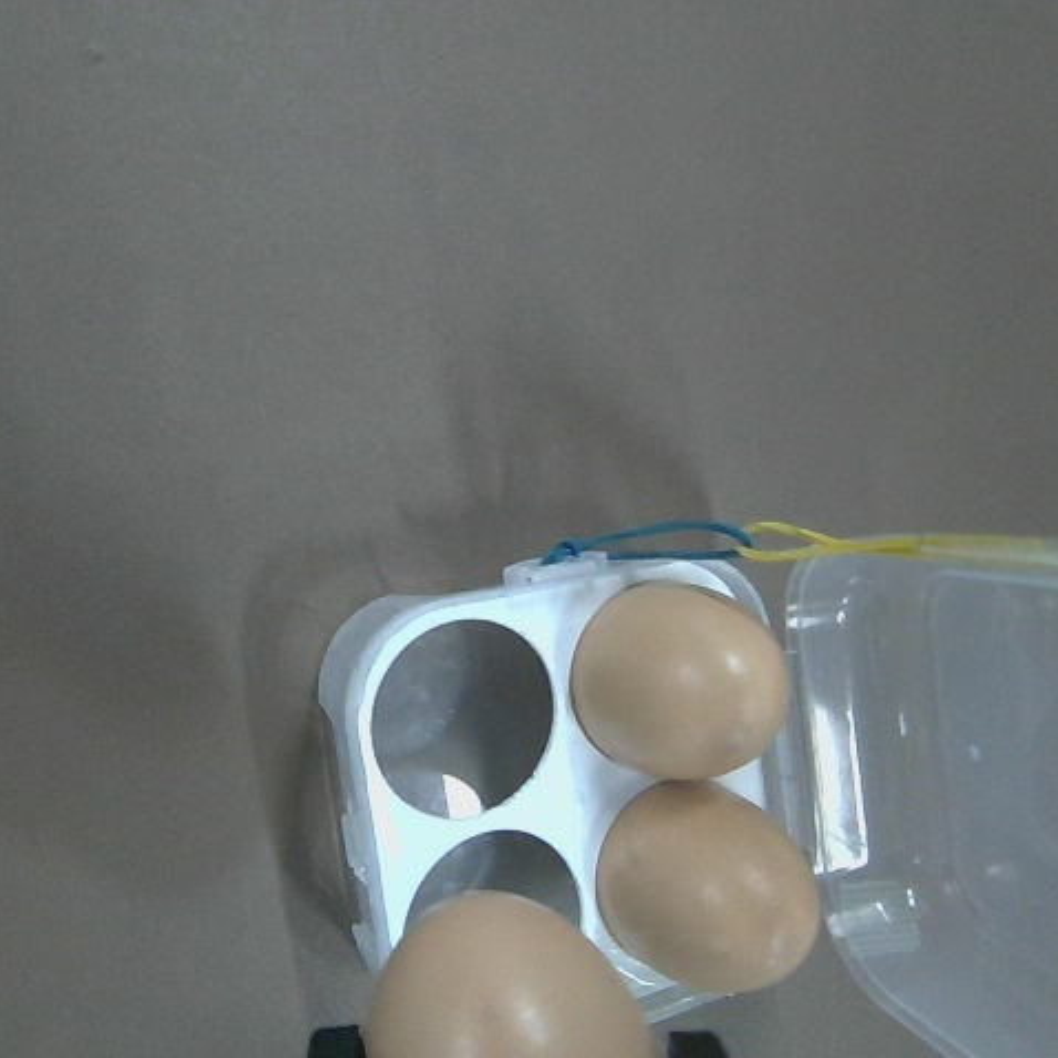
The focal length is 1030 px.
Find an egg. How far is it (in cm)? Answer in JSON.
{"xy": [490, 979], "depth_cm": 15.3}
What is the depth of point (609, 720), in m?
0.23
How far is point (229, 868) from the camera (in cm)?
23.3
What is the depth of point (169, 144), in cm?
22.5
